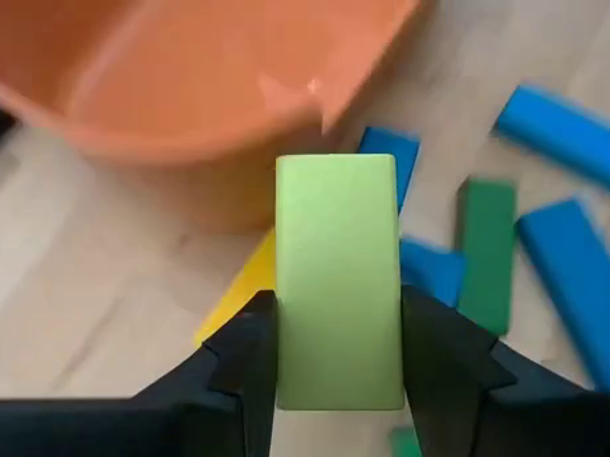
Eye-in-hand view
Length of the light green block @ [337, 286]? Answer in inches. 2 inches
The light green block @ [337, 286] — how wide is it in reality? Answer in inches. 1 inch
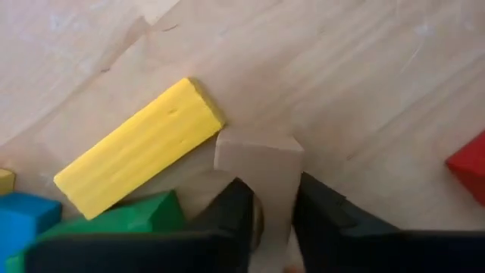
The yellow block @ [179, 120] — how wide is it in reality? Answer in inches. 1 inch
